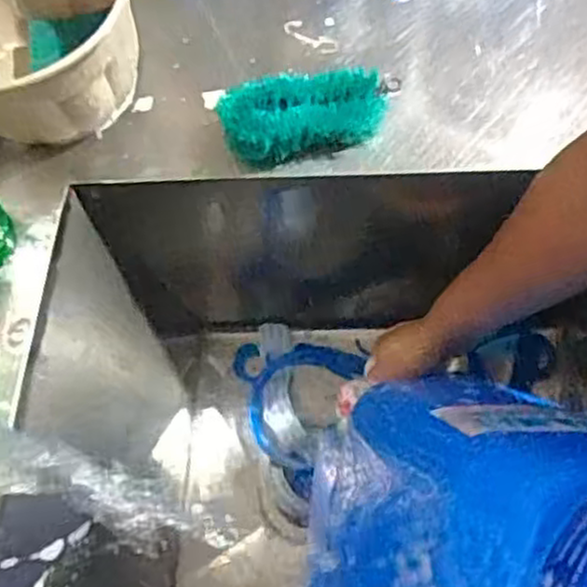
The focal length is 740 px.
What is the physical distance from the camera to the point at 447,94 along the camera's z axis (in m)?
0.565

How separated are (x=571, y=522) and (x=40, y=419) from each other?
666 mm

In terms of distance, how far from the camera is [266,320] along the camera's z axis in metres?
0.913

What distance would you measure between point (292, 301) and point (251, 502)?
231 millimetres

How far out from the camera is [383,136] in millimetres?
556

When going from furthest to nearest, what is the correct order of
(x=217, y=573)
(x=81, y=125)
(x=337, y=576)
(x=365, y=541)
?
(x=217, y=573) > (x=81, y=125) > (x=337, y=576) > (x=365, y=541)

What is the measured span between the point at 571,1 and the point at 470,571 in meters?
0.459

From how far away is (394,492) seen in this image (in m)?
0.421

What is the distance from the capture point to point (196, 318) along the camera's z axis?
89.1 centimetres

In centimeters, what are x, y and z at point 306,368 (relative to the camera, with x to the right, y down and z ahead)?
(1.8, 8.5, 88.8)

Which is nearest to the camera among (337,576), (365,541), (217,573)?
(365,541)

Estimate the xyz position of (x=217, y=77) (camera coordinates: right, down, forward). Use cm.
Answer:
(-6.1, -17.8, 60.2)

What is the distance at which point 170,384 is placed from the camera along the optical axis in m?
0.896

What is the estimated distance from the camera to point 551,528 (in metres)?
0.308

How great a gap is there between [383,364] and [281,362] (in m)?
0.218

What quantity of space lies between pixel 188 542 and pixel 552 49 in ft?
2.090

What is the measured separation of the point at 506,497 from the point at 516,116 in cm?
31.8

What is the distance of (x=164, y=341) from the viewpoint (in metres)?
0.887

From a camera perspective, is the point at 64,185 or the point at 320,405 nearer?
the point at 64,185

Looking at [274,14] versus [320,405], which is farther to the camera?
[320,405]

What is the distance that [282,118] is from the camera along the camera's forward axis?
539 mm

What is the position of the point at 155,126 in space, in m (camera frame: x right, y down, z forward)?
(-0.110, -0.136, 0.600)

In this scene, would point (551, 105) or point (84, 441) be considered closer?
point (551, 105)
